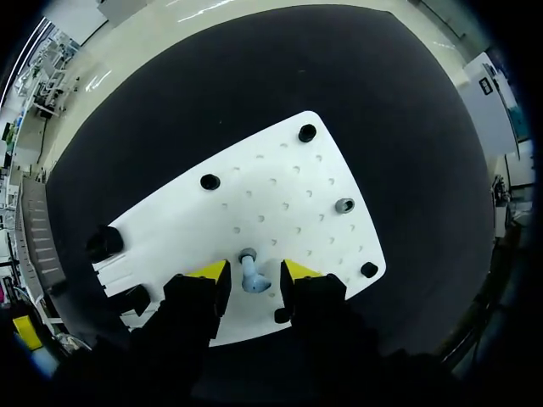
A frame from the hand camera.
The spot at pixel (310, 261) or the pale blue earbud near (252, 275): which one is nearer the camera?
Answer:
The pale blue earbud near (252, 275) is closest.
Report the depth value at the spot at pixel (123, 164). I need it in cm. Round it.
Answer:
I'd estimate 15 centimetres.
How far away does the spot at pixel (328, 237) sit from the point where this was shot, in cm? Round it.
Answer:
I'd say 13 centimetres.
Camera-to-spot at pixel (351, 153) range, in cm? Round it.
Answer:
13 centimetres, roughly.
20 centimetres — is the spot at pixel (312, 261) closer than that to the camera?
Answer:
yep
